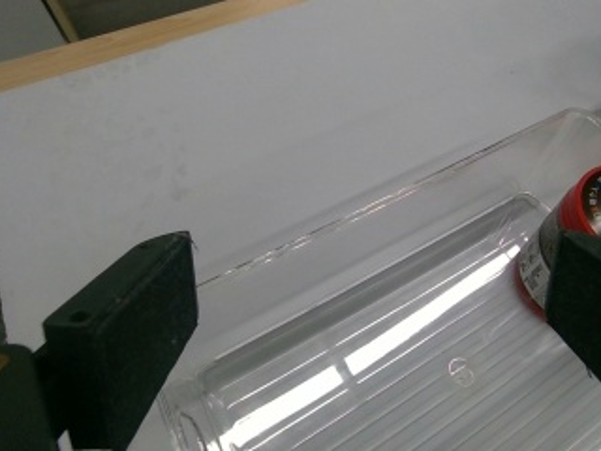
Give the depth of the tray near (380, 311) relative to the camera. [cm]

23.8 cm

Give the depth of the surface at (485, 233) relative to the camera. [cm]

26.4 cm

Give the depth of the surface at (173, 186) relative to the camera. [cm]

29.9 cm

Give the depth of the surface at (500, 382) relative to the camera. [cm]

21.1 cm

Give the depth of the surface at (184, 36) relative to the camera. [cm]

42.4 cm

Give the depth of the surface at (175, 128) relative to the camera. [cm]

33.2 cm

